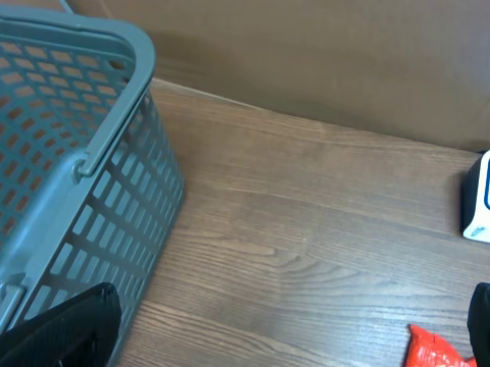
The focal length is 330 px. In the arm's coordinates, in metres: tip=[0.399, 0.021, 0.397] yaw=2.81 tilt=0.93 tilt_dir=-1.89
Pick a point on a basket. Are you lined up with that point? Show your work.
Basket: pixel (74, 179)
Spot straight below the gripper: (289, 343)
Offset right in the image ≈ -0.184 m
Offset up in the image ≈ 0.116 m
Image right, in the arm's axes = (cos(yaw), sin(yaw)) = (cos(2.81), sin(2.81)) = (-0.946, 0.326)
Image up, in the arm's axes = (-sin(yaw), cos(yaw)) = (-0.326, -0.946)
Move = offset right · image right + offset up · image up = -0.184 · (-0.946, 0.326) + 0.116 · (-0.326, -0.946) = (0.136, -0.170) m
Goal = tip + move = (0.399, 0.021) + (0.136, -0.170) = (0.535, -0.149) m
Distance to move = √(0.136² + (-0.170)²) = 0.218 m
Lined up (within 0.02 m)? 0.218 ≥ 0.02, so no
